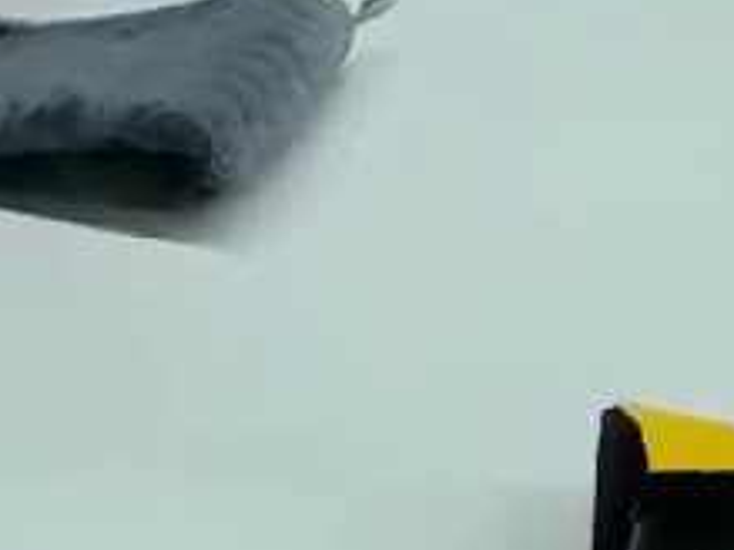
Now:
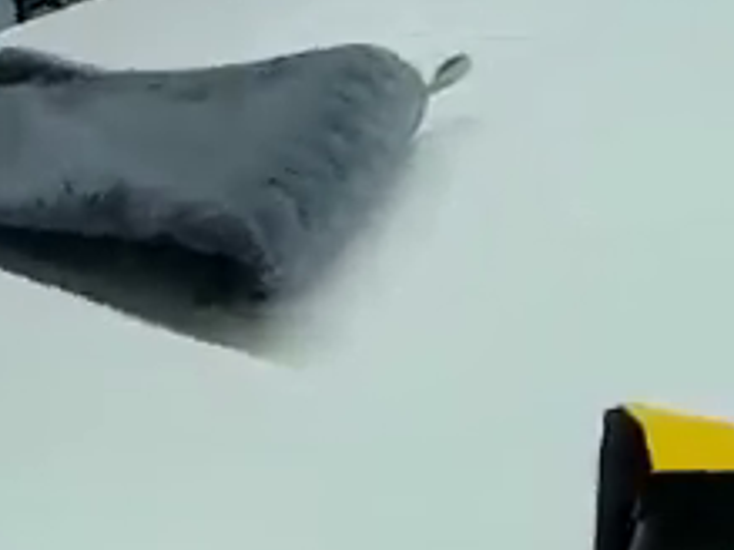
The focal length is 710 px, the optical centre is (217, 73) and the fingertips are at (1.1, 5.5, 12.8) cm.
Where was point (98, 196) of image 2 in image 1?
[46, 109]
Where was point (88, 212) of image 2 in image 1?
[34, 129]
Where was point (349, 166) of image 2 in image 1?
[289, 74]
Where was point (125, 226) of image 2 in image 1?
[74, 137]
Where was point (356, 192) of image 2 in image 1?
[297, 97]
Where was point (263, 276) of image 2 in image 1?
[210, 166]
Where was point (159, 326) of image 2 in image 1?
[108, 231]
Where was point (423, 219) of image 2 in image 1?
[352, 139]
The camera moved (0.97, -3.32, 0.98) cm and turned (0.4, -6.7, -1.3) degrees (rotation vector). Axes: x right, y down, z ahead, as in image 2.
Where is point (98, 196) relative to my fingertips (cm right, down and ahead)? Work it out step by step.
Match in image 1: (46, 109)
Lens distortion: small
Without the rotation = (46, 109) rotated by (-0.4, 6.7, 1.3) degrees = (131, 110)
Shift in y = 110 - 196 = -86 px
Pixels from centre = 110 - 73 = 37 px
Depth = (focal length * move down - pixels from centre * move ahead) / shift = (710 * (-3.32) - 37 * 0.98) / (-86) = (-2357.2 - 36.26) / (-86) = -2393.46 / (-86) = 27.8 cm
Right of the camera = (x - centre x) * depth / focal length = (98 - 217) * 27.8 / 710 = -4.7 cm
Down from the camera = (y - centre y) * depth / focal length = (196 - 73) * 27.8 / 710 = 4.8 cm
Offset = (right, down, depth) - fingertips = (-4.7, 4.8, 27.8) - (1.1, 5.5, 12.8) = (-5.8, -0.7, 15.0) cm
Would closing now pinch that exact spot? no
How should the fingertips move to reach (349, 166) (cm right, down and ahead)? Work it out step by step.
Match in image 1: (289, 74)
Lens distortion: small
Without the rotation = (289, 74) rotated by (-0.4, 6.7, 1.3) degrees = (374, 82)
Shift in y = 82 - 166 = -84 px
Pixels from centre = 82 - 73 = 9 px
Depth = (focal length * move down - pixels from centre * move ahead) / shift = (710 * (-3.32) - 9 * 0.98) / (-84) = (-2357.2 - 8.82) / (-84) = -2366.02 / (-84) = 28.2 cm
Right of the camera = (x - centre x) * depth / focal length = (349 - 217) * 28.2 / 710 = 5.2 cm
Down from the camera = (y - centre y) * depth / focal length = (166 - 73) * 28.2 / 710 = 3.7 cm
Offset = (right, down, depth) - fingertips = (5.2, 3.7, 28.2) - (1.1, 5.5, 12.8) = (4.1, -1.8, 15.4) cm
Would closing now pinch that exact spot? no
